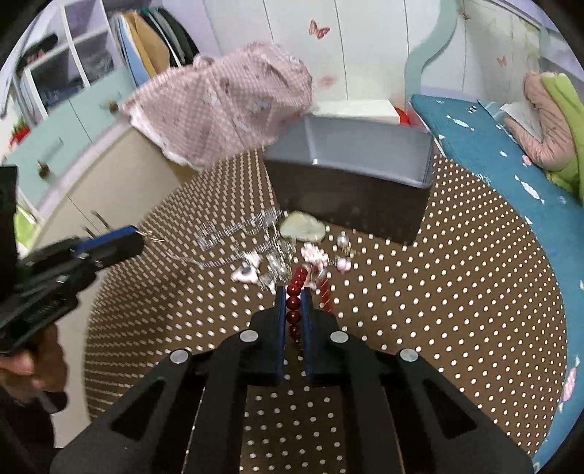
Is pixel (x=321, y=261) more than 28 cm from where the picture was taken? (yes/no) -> No
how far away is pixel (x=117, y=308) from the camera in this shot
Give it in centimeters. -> 20.1 cm
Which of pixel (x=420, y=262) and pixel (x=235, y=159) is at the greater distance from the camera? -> Pixel (x=235, y=159)
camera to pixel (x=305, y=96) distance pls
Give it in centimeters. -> 97.5 cm
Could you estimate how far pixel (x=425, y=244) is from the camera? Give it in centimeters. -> 17.7 cm
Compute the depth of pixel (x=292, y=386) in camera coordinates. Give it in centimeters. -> 13.2 cm
